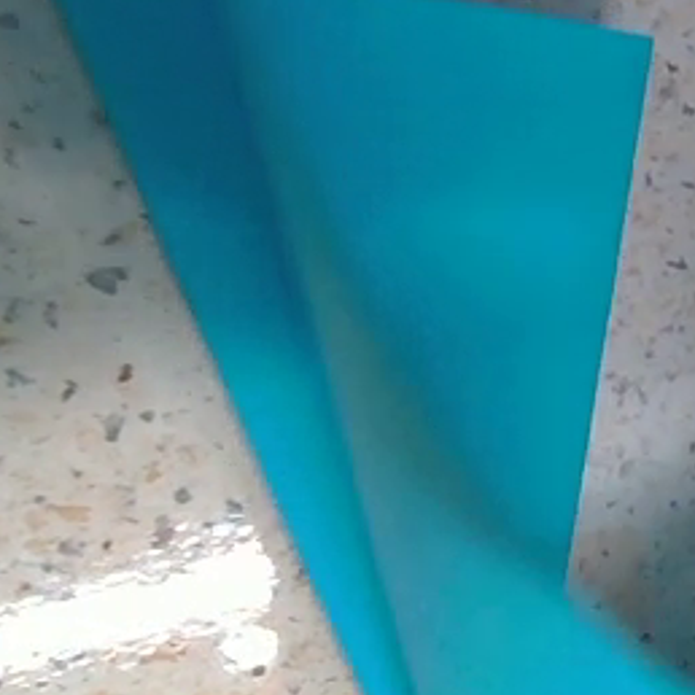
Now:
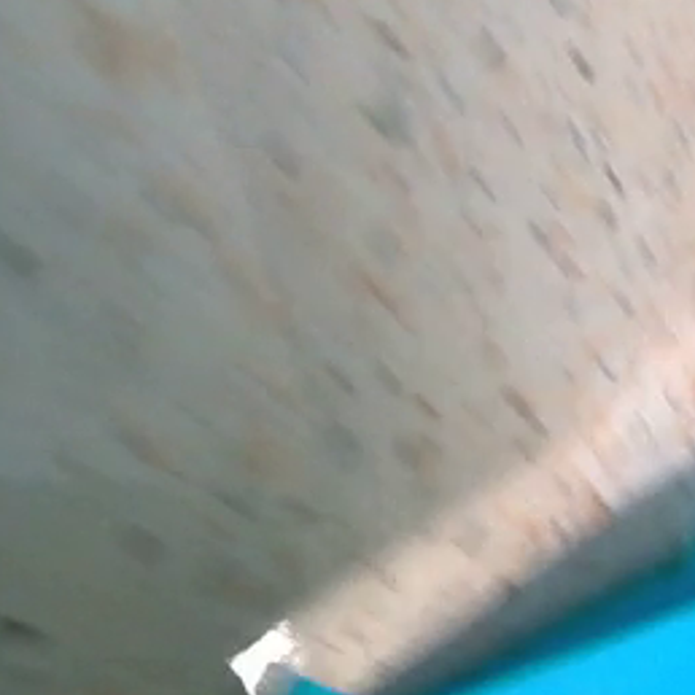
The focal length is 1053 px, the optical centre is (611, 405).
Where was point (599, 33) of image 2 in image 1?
out of view
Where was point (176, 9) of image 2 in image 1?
out of view
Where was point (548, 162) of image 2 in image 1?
out of view
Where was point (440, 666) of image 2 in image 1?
out of view
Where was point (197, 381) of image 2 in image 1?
out of view
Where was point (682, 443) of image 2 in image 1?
out of view
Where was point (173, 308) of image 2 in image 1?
out of view
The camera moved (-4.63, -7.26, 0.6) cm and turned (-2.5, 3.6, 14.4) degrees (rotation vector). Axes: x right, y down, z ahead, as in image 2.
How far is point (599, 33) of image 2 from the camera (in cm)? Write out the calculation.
In image 1: out of view, so can't triangulate
Estimated depth ≈ 11.7 cm
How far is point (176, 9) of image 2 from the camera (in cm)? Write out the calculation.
In image 1: out of view, so can't triangulate
Estimated depth ≈ 8.0 cm
